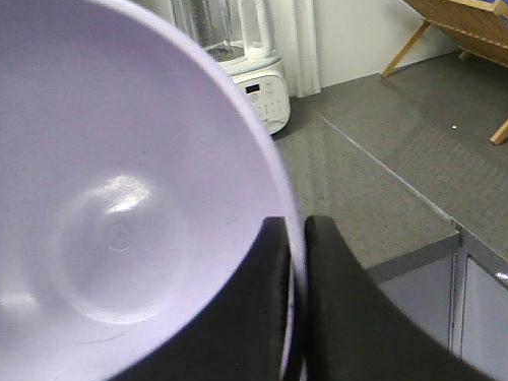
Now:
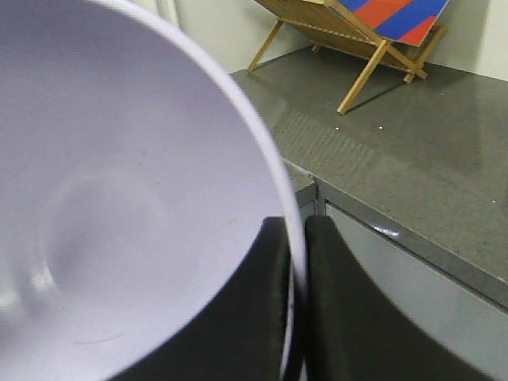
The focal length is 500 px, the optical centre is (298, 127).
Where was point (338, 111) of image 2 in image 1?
[492, 140]
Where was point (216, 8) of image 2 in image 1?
[357, 5]
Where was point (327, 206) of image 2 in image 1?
[470, 263]
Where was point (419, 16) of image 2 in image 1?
out of view
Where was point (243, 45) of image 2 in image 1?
[380, 46]
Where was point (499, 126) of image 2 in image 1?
out of view
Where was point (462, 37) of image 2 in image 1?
out of view
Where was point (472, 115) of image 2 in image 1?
out of view
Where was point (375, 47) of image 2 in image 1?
out of view
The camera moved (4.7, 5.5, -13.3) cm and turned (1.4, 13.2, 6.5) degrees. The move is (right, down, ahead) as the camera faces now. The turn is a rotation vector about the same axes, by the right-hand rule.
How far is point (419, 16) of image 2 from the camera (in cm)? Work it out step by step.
Match in image 1: out of view, so can't triangulate
Estimated depth: about 109.7 cm
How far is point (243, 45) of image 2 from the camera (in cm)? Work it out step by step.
Match in image 1: (380, 46)
Lens distortion: small
With the camera's turn undone = (380, 46) rotated by (-1.4, -13.2, -6.5) degrees = (255, 57)
Disparity in x = 255 - 243 = 12 px
Pixels from centre = 255 - 298 = -43 px
Depth = (focal length * move right - pixels from centre * move ahead) / disparity = (500 * 4.7 - (-43) * (-13.3)) / 12 = (2350 - 571.9) / 12 = 1778.1 / 12 = 148.2 cm
